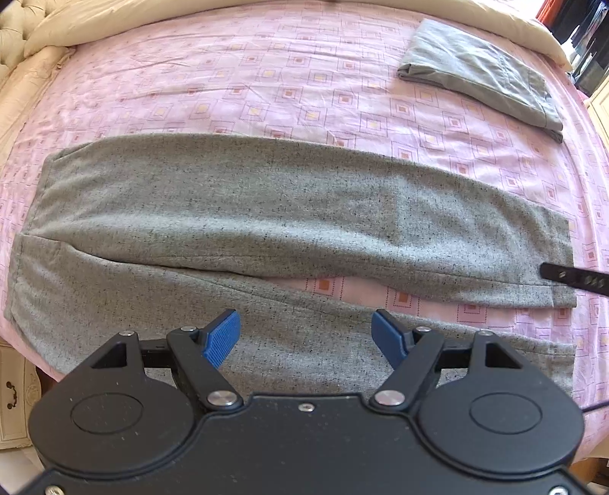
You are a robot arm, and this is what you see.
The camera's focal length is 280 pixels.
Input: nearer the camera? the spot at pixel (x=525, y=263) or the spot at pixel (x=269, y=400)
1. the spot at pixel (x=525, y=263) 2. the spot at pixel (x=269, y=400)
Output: 2
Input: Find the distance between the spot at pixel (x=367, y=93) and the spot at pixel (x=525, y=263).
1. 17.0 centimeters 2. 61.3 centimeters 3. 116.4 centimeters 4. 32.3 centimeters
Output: 4
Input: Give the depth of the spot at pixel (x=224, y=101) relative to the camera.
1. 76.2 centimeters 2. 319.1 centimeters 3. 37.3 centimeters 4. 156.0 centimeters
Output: 3
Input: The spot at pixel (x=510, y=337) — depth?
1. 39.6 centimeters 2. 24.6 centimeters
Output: 2
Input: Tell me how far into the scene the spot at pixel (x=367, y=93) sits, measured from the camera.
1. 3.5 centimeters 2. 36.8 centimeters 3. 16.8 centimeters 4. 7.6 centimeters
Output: 2
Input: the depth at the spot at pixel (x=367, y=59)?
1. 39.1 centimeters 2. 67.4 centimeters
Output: 1
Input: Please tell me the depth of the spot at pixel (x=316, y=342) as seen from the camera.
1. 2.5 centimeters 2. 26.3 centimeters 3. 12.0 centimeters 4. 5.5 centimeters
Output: 2
